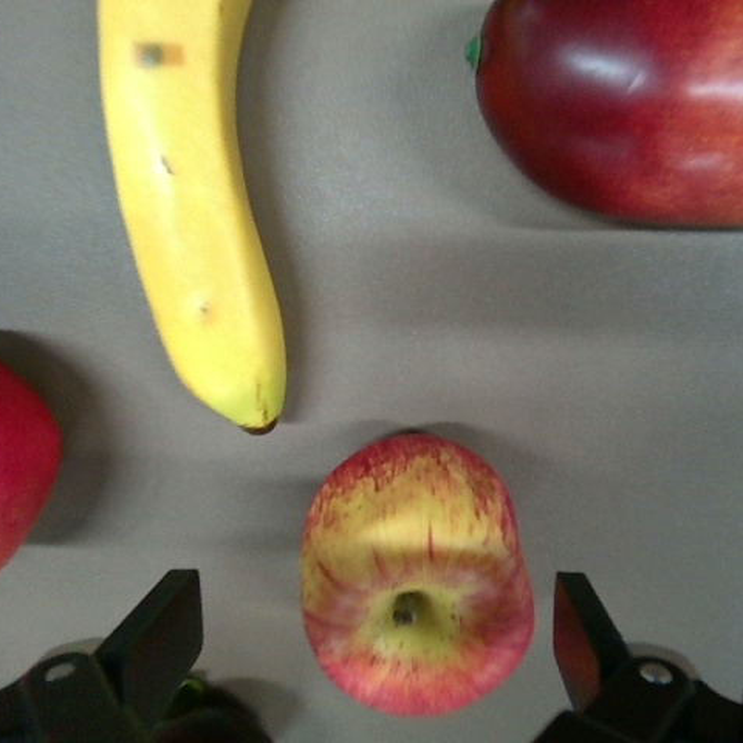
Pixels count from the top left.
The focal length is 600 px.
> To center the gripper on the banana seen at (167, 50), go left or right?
Left.
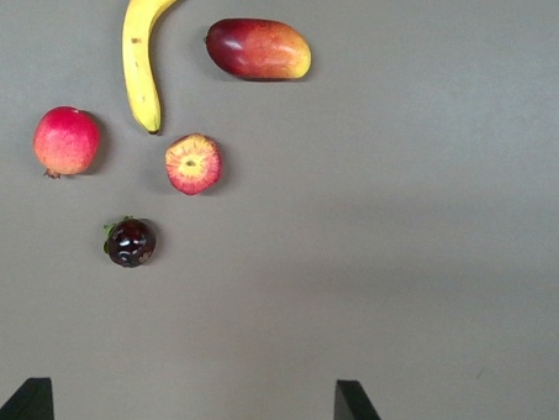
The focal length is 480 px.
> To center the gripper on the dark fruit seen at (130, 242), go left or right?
Left.
